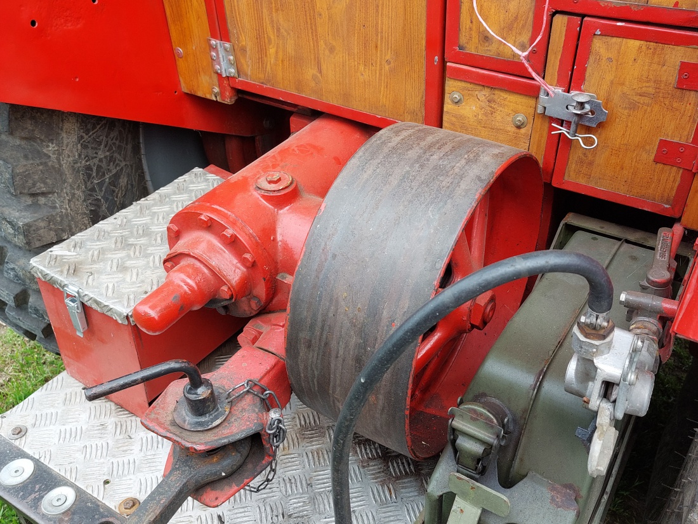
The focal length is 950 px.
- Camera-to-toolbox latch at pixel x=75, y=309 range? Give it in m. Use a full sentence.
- Relative to the camera, the toolbox latch at pixel x=75, y=309 sits at a depth of 1.47 meters.
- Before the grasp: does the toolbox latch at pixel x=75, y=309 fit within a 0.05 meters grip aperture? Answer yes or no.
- yes
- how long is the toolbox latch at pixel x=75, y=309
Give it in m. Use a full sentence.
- The longest side of the toolbox latch at pixel x=75, y=309 is approximately 0.08 meters.
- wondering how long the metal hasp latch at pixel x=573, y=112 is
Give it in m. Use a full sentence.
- Tip to tip, the metal hasp latch at pixel x=573, y=112 measures about 0.09 meters.
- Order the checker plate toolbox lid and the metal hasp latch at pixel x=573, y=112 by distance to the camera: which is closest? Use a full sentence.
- In this photo, of the checker plate toolbox lid and the metal hasp latch at pixel x=573, y=112, the one closer to the camera is the metal hasp latch.
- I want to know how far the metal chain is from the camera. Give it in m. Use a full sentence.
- The estimated depth of the metal chain from the camera is 1.22 meters.
